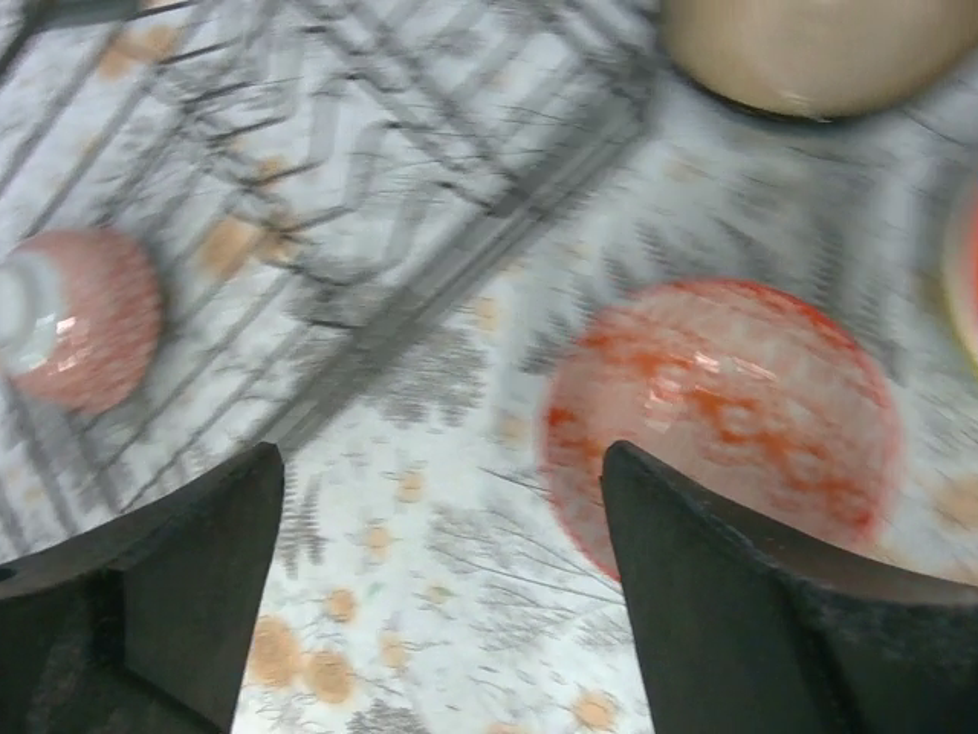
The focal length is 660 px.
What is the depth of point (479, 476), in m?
0.327
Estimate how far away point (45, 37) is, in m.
0.490
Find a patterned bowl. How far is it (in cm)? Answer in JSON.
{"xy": [711, 373], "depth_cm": 24.8}
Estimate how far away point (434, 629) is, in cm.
33.2
